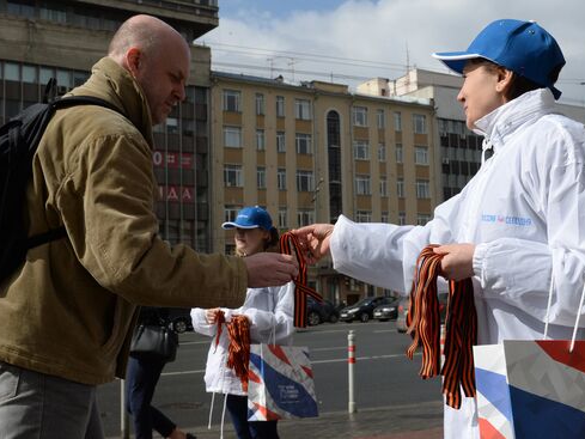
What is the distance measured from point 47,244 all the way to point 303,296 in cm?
115

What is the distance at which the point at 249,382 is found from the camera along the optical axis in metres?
5.50

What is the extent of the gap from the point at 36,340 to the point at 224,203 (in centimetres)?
5415

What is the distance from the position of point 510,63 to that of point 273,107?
5710 centimetres

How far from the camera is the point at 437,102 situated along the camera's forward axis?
68.8 meters

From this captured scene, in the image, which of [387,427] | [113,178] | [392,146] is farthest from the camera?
[392,146]

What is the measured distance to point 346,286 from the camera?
60.2 metres

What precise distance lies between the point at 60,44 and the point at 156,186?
2062 inches

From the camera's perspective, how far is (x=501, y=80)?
101 inches

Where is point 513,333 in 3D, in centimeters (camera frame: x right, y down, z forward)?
(65, 33, 230)

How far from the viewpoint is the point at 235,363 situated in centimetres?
574

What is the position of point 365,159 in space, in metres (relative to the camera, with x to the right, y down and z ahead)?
(5.91, -4.84, 63.70)

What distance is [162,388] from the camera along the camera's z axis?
1278 centimetres

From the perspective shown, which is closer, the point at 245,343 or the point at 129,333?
the point at 129,333

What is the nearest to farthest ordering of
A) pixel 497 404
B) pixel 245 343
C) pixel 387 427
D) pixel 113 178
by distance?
pixel 497 404
pixel 113 178
pixel 245 343
pixel 387 427

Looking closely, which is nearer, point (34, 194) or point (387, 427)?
point (34, 194)

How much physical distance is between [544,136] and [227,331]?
395 cm

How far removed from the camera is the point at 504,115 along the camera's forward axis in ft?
8.28

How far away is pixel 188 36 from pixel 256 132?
912cm

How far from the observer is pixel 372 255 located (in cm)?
277

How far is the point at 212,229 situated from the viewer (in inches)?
2191

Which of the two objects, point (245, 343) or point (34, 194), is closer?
point (34, 194)

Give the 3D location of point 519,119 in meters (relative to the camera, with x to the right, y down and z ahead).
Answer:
(0.72, -0.32, 2.49)
